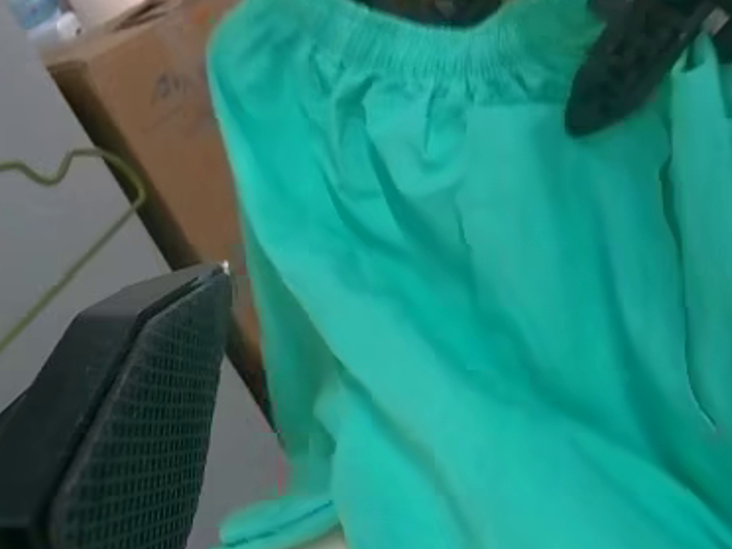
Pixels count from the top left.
- Of the spot at (124, 329) and the spot at (219, 38), which one is farther from the camera?
- the spot at (219, 38)
- From this vantage point, how far off is the spot at (144, 290) (centimetres)?
- around 9.6 cm
- How far does the spot at (189, 366) sit from the spot at (124, 329) (centimetres)?
- around 1.3 cm
- Estimate the real-world distance between the spot at (219, 38) and the spot at (542, 390). Report lengths in centimetres.
- around 20.7 cm
